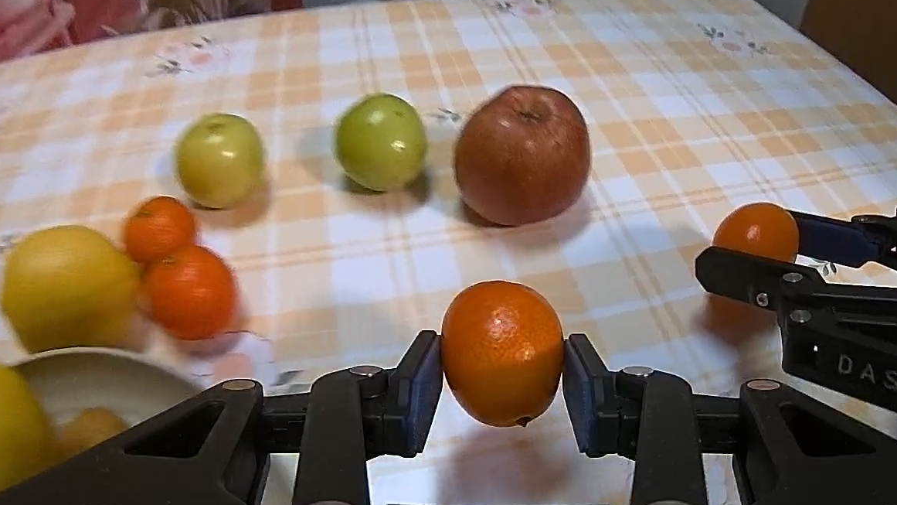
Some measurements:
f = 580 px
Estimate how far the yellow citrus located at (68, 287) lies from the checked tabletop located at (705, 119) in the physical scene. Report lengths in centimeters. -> 36.4 cm.
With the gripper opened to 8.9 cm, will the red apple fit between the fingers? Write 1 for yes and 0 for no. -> 1
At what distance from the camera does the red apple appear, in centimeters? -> 24.4 cm.
